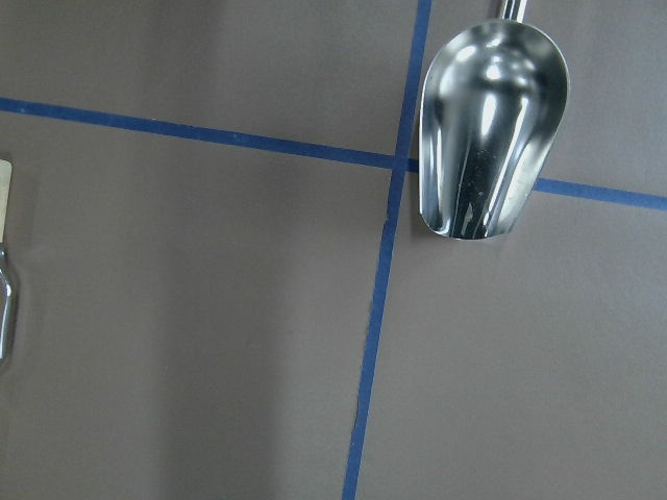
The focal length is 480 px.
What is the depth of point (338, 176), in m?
0.361
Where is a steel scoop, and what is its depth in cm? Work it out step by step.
Position in the image: (496, 85)
Edges: (422, 97), (553, 141)
Apparent size = √((553 − 422)² + (141 − 97)²) = 138 px
True size ≈ 9.3 cm
Distance = focal length × true size / apparent size = 480 × 9.3 / 138 = 32.3 cm
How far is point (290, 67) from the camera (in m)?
0.360
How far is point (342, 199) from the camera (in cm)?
36.1
